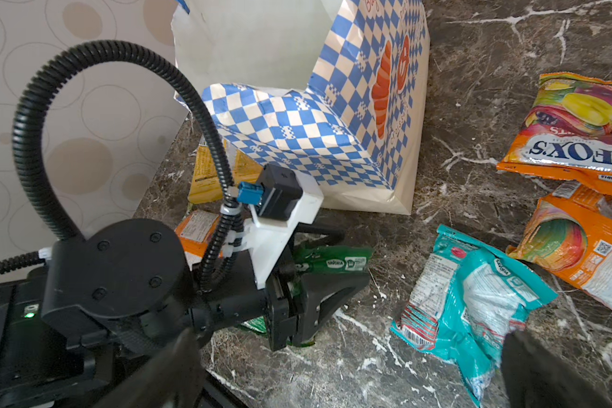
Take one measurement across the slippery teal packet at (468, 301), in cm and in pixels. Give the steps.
True size ≈ 12.5 cm
Opposite edges: (433, 354), (503, 252)
Apparent size = √((503 - 433)² + (354 - 252)²) = 124 px
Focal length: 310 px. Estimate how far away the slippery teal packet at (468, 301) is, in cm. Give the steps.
Depth = focal length × true size / apparent size = 310 × 12.5 / 124 = 31.2 cm
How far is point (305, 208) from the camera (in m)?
0.243
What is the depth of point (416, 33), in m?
0.356
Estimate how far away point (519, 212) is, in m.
0.376
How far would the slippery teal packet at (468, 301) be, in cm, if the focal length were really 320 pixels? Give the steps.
Depth = focal length × true size / apparent size = 320 × 12.5 / 124 = 32.3 cm
